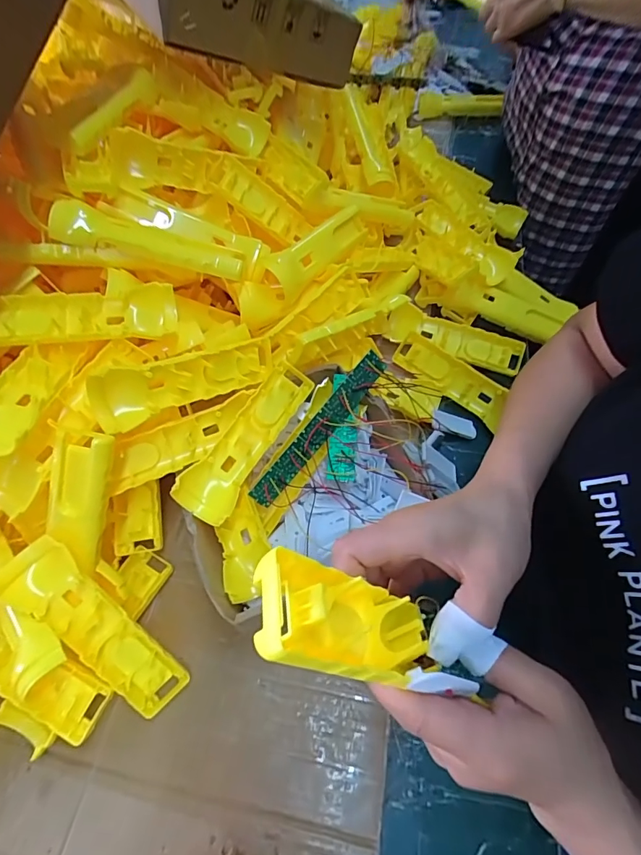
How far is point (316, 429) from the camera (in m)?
0.396
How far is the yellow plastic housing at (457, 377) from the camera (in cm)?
49.6
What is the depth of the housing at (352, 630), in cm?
19.0
